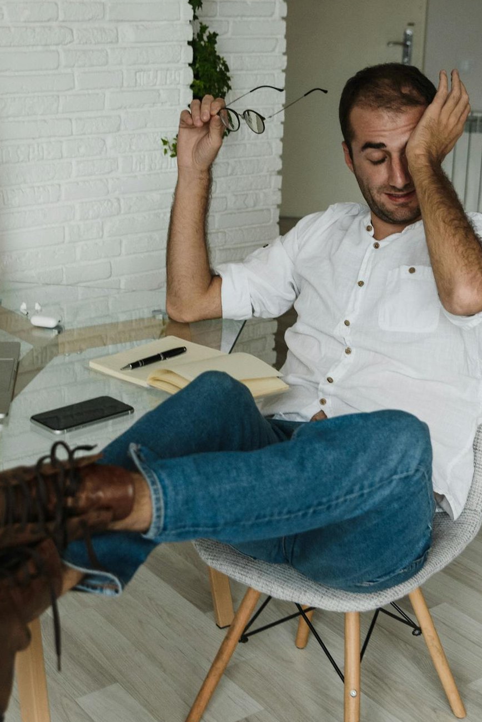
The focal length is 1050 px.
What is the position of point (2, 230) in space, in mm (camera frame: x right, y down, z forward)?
(-617, -338, 2675)

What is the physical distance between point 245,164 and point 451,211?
172cm

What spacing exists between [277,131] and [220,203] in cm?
32

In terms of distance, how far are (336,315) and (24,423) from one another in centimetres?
73

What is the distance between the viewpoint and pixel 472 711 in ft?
6.85

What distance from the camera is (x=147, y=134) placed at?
288cm

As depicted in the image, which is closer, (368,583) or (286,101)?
(368,583)

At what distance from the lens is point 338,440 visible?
1529 mm

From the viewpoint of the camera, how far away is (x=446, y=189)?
1.77m

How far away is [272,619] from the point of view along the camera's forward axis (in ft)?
7.76

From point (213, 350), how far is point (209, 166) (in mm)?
426

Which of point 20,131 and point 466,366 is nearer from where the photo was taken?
point 466,366

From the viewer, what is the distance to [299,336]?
2.14 m

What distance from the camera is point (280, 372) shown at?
2.03 metres

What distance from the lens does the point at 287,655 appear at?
2.25 metres

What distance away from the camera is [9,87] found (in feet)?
8.44

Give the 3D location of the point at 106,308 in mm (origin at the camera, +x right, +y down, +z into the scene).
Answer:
(-275, -107, 2128)

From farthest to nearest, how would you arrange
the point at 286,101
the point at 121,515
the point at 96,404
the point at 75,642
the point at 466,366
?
the point at 286,101
the point at 75,642
the point at 466,366
the point at 96,404
the point at 121,515

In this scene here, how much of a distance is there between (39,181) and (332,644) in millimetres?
1356

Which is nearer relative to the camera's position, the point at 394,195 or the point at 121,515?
the point at 121,515

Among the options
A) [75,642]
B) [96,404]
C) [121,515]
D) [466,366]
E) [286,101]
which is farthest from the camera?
[286,101]

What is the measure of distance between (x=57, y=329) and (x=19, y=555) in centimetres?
82

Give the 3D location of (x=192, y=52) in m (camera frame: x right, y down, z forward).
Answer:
(-0.14, -0.88, 2.97)
